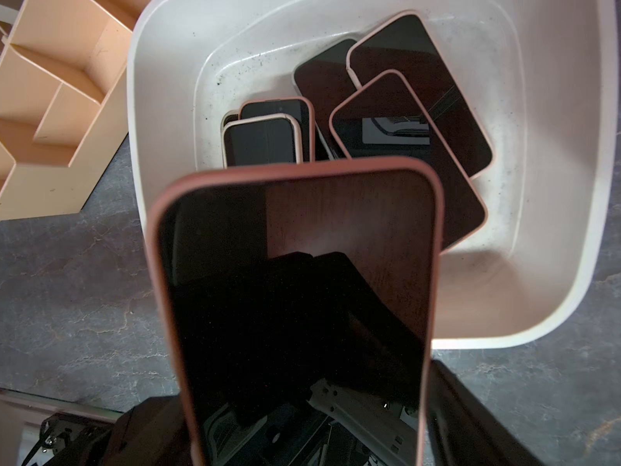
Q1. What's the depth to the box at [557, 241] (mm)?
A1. 181 mm.

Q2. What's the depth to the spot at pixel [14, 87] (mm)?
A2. 277 mm.

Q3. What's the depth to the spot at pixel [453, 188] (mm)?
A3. 223 mm.

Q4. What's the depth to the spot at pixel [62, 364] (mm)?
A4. 436 mm.

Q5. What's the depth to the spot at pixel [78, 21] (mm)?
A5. 274 mm.

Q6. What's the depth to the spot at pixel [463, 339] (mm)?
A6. 186 mm.

